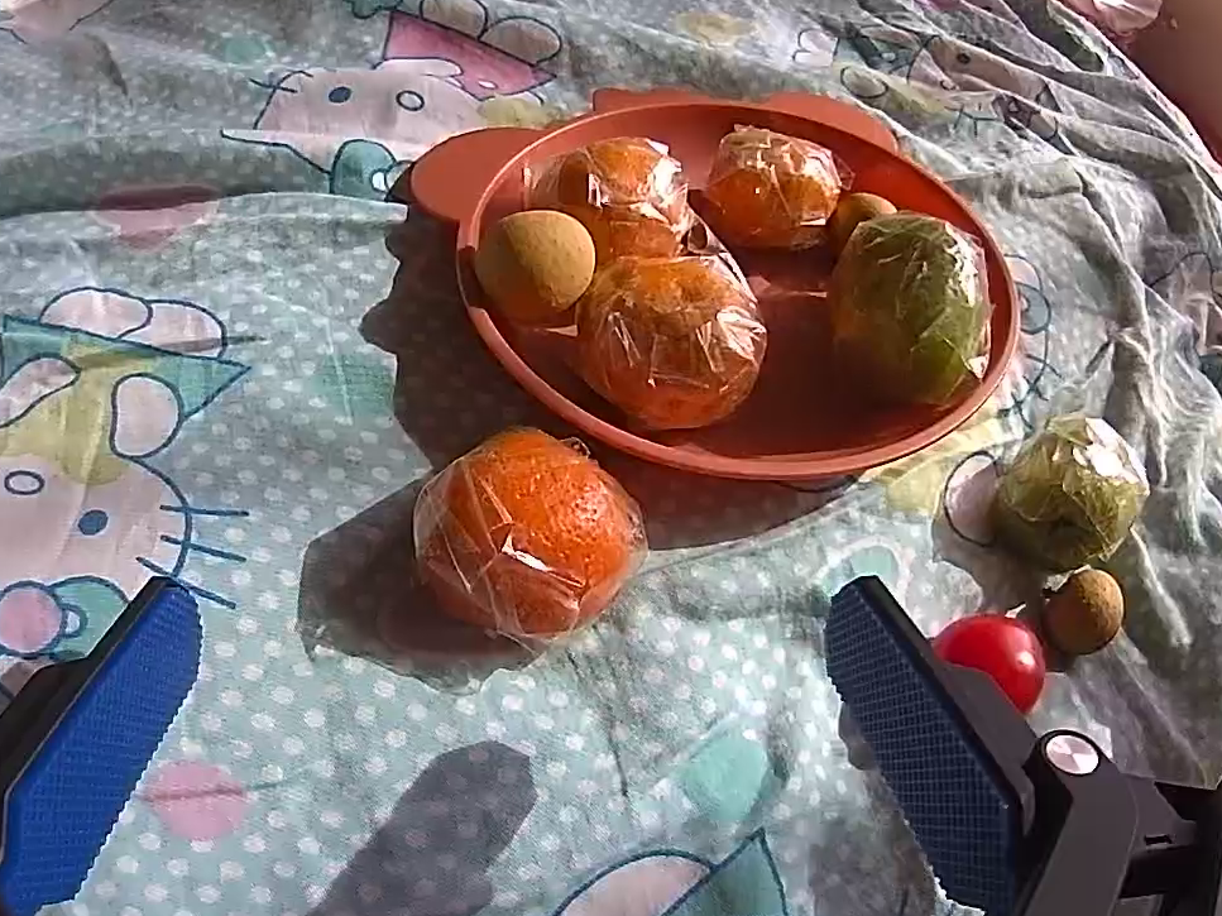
State whether the small brown fruit @ (x=1082, y=610) lies to the right or left of the wrapped orange @ (x=526, y=532) as seen in the image.

Right.

How must the wrapped green fruit @ (x=911, y=307) translate in the camera frame (left/right, up/down, forward/back) to arrive where the small brown fruit @ (x=1082, y=610) is?

0.052 m right, 0.076 m down, 0.011 m back.

In the photo, compared with the wrapped orange @ (x=526, y=532), is the wrapped green fruit @ (x=911, y=307) down or up?

Up.

For grasp planning: is the width of the wrapped orange @ (x=526, y=532) less than 0.02 m?

No.

